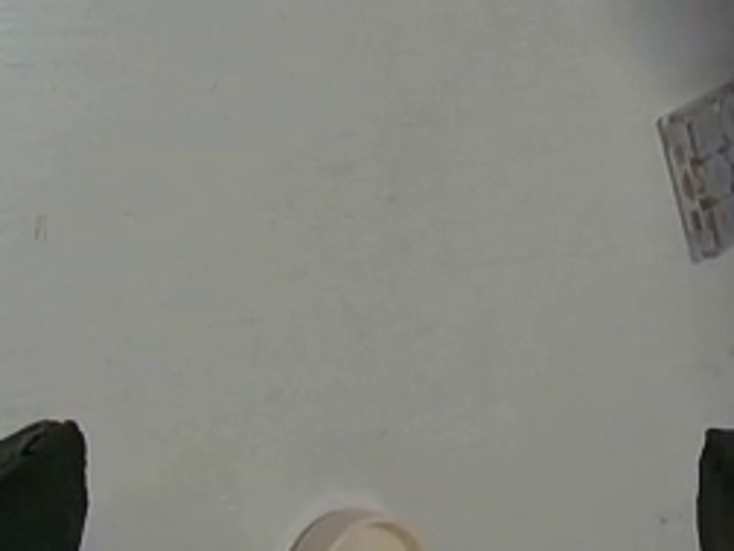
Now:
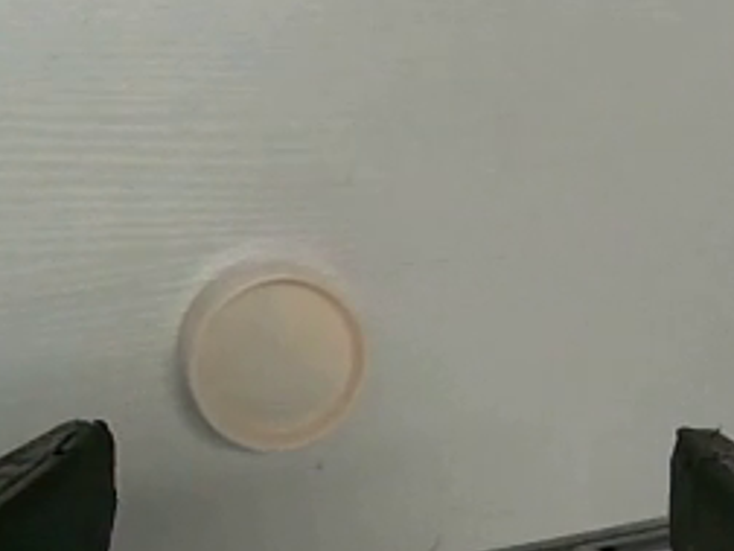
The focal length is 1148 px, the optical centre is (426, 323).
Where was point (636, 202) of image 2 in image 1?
[567, 409]
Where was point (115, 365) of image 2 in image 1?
out of view
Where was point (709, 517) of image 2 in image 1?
on the gripper
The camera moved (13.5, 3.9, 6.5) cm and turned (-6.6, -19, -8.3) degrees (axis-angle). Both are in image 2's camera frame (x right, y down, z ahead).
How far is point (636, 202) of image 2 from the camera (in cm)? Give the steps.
In image 1: (567, 409)
Lens distortion: small
With the camera's turn undone = (567, 409) rotated by (6.6, 19, 8.3) degrees = (978, 329)
Disparity in x = 978 - 636 = 342 px
Pixels from centre = 978 - 426 = 552 px
Depth = (focal length · move right - pixels from centre · move ahead) / disparity = (1148 · 13.5 - 552 · 6.5) / 342 = (15498 - 3588) / 342 = 11910 / 342 = 34.8 cm
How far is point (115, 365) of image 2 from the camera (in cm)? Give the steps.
In image 1: out of view, so can't triangulate
Depth ≈ 30.2 cm
